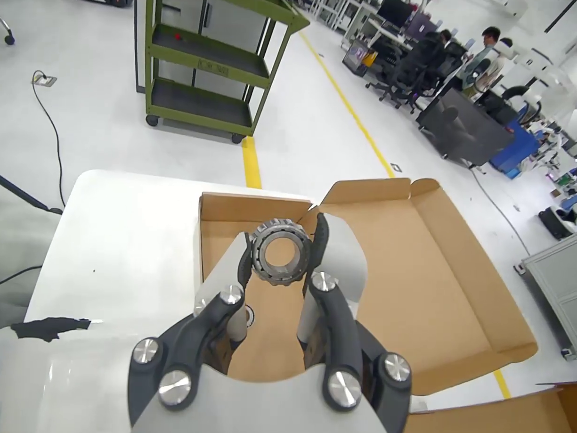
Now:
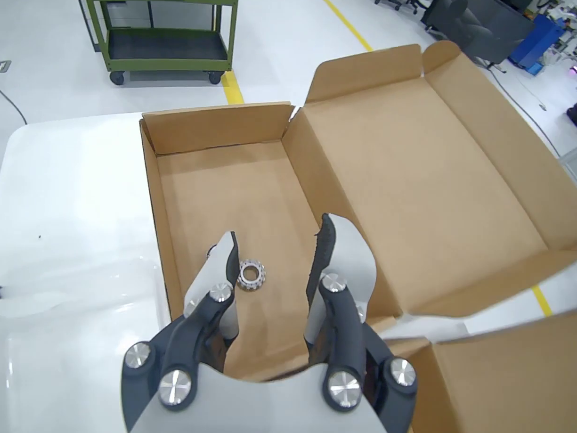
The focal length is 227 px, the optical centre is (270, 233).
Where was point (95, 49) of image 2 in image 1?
[138, 90]
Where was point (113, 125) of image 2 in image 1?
[169, 187]
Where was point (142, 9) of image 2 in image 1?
[187, 71]
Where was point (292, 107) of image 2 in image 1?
[311, 204]
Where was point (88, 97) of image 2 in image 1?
[121, 130]
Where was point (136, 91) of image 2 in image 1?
[167, 135]
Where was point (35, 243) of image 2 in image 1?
[87, 276]
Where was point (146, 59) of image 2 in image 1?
[182, 112]
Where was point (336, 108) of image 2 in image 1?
[343, 211]
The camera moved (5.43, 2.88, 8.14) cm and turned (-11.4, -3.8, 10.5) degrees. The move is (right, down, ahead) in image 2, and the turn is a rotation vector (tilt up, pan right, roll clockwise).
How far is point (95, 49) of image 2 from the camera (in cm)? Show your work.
In image 1: (138, 90)
Lens distortion: too large to triangulate
Estimated depth ≈ 120.4 cm
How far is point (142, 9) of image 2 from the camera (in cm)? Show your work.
In image 1: (187, 71)
Lens distortion: too large to triangulate
Estimated depth ≈ 107.7 cm
